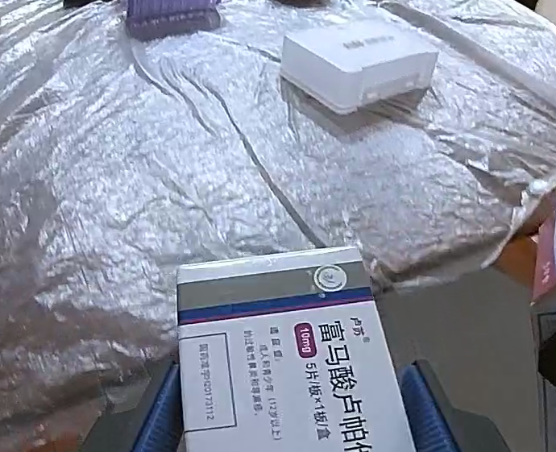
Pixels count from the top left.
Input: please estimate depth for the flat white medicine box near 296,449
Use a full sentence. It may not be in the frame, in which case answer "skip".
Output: The distance between the lens and the flat white medicine box near 296,449 is 9.2 cm.
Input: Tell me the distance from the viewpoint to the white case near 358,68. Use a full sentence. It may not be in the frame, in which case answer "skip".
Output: Seen from the camera, the white case near 358,68 lies at a depth of 23.1 cm.
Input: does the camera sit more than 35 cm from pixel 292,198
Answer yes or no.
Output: no
